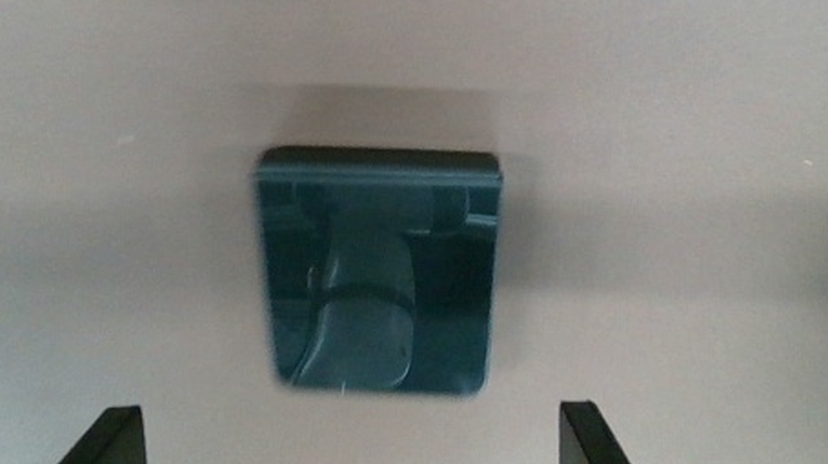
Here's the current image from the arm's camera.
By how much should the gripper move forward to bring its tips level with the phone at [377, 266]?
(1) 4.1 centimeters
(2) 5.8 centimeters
(2)
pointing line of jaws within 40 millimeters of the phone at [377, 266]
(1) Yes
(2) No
(1)
